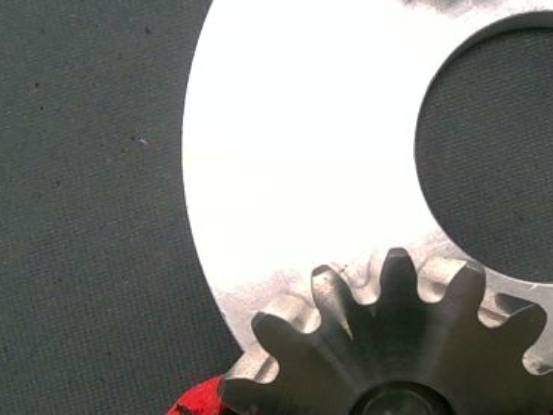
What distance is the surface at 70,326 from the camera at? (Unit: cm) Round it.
12
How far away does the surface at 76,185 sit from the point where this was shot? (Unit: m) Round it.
0.12
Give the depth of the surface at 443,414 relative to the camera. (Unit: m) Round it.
0.07
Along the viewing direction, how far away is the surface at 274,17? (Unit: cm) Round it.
11
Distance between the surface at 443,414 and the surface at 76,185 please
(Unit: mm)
87
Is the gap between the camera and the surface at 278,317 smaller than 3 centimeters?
no
